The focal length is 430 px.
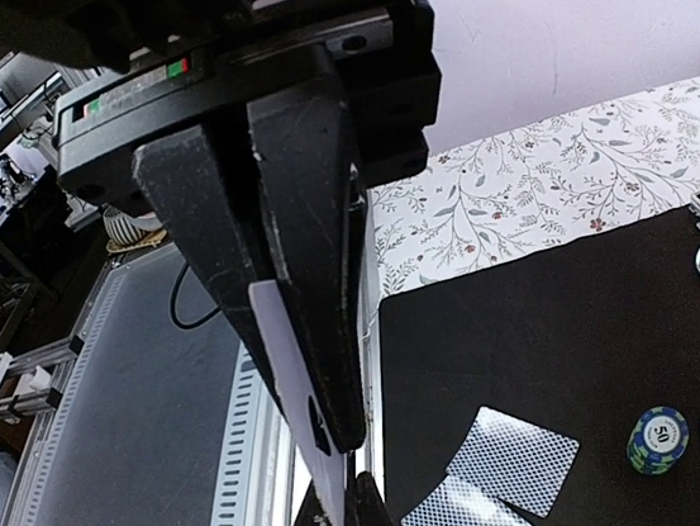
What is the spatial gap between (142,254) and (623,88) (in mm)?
933

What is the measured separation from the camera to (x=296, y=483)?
1.116 feet

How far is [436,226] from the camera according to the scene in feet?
1.636

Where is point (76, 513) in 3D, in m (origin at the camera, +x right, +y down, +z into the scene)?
(-0.337, 0.311, 0.396)

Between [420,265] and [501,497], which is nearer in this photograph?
[501,497]

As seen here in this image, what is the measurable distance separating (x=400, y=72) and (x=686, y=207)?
42.5 cm

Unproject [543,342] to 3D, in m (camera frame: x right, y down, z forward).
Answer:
(0.166, 0.068, 0.340)

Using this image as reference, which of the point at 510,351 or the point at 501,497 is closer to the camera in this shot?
the point at 501,497

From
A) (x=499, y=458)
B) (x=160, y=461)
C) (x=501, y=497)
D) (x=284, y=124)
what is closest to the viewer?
(x=284, y=124)

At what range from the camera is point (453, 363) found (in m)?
0.365

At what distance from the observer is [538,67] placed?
570 millimetres

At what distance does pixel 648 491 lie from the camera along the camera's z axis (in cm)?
21.9

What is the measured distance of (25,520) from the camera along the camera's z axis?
414 mm

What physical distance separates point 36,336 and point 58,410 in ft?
8.920

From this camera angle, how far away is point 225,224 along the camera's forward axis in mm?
83

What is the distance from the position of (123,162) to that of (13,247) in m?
3.780

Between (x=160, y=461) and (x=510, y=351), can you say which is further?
(x=160, y=461)

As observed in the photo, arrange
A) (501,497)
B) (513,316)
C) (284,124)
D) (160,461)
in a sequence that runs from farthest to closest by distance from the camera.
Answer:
(160,461)
(513,316)
(501,497)
(284,124)

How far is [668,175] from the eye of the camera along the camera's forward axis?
395 millimetres

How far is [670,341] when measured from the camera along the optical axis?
28.2cm

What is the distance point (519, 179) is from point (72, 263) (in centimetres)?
365.4

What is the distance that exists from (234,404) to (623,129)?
1.929ft

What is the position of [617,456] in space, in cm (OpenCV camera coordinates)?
(19.3, 13.8, 24.7)
